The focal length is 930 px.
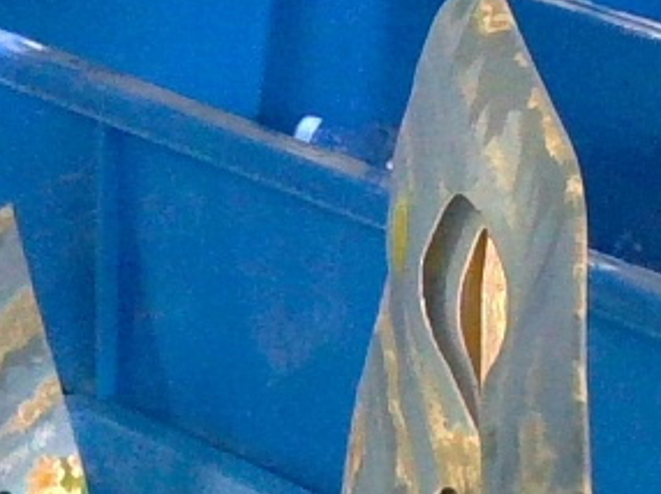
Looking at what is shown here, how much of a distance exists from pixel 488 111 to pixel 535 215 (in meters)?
0.023

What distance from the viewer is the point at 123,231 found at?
15.07 inches

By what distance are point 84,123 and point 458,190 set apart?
0.914ft

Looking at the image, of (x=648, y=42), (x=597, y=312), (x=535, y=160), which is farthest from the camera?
(x=648, y=42)

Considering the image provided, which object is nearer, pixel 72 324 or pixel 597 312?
pixel 597 312

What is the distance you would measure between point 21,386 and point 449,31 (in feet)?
0.821

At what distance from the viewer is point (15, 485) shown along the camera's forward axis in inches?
13.32

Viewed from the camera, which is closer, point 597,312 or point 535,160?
point 535,160

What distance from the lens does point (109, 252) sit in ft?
1.273

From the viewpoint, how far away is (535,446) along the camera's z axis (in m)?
0.073

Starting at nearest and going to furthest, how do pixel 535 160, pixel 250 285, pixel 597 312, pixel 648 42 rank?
1. pixel 535 160
2. pixel 597 312
3. pixel 250 285
4. pixel 648 42

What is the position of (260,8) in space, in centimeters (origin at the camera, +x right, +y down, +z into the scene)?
(-5.1, -17.4, 69.3)

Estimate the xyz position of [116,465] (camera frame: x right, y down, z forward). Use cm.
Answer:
(-9.6, 9.9, 42.0)

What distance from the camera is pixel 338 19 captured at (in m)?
0.697

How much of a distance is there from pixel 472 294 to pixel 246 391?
0.280 m

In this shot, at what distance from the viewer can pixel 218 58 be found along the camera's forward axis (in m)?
0.666

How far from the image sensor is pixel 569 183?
0.262 feet

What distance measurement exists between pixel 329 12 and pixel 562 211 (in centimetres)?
64.2

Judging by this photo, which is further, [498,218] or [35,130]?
[35,130]

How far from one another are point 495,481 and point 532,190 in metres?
0.027

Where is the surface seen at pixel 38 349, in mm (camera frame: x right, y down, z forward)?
(-106, 38, 341)

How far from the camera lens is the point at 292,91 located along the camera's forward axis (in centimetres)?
72.4

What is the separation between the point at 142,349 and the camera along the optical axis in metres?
0.408
